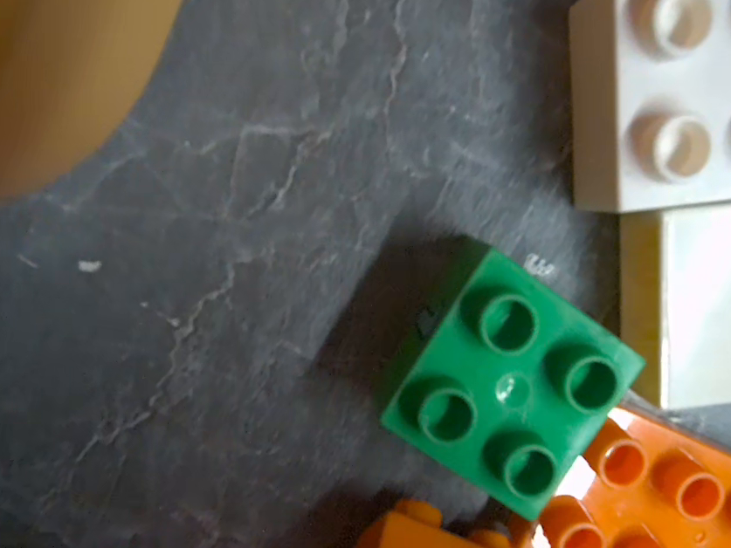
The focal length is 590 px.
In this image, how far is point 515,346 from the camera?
3.39 inches

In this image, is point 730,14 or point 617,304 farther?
point 617,304

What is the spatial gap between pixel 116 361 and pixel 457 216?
0.07 m

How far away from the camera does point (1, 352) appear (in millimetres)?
108

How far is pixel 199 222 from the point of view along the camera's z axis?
0.347 ft

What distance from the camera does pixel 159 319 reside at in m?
0.11

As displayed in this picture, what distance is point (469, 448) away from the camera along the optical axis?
0.300 feet

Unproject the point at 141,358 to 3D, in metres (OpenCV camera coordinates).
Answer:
(-0.040, 0.015, 0.109)

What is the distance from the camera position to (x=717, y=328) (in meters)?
0.09

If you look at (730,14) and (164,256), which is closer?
(730,14)

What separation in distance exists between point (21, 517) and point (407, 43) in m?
0.11

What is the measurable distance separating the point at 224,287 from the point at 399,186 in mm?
36

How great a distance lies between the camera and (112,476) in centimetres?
11.1

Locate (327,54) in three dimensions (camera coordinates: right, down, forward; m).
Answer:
(-0.006, -0.034, 0.103)

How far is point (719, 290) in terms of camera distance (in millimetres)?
92

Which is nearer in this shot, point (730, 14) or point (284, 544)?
point (730, 14)

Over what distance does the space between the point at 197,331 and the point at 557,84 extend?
76 millimetres

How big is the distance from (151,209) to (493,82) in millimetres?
63

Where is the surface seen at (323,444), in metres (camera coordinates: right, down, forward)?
(-0.008, 0.031, 0.111)

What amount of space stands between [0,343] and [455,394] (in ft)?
0.27

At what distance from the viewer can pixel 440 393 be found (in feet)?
0.28
